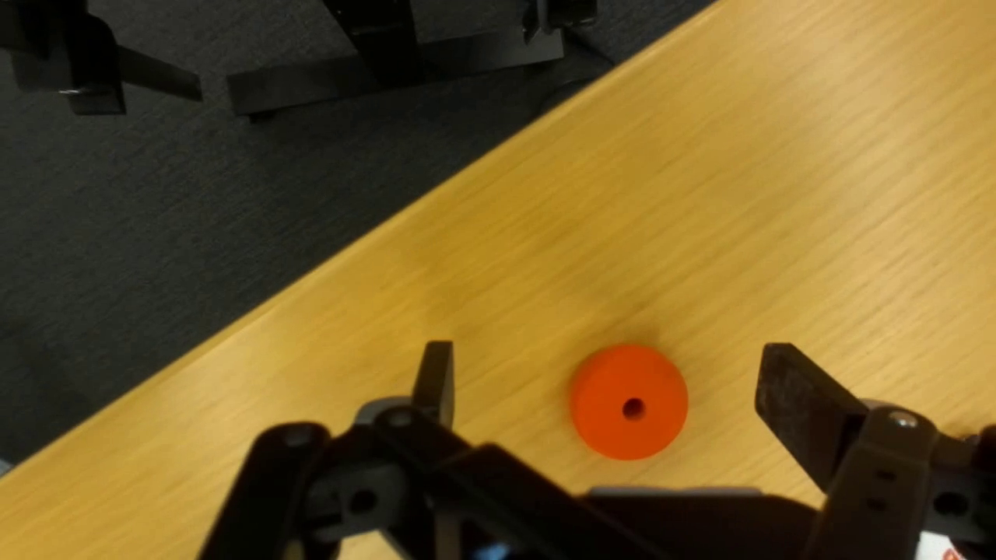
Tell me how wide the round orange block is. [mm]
37
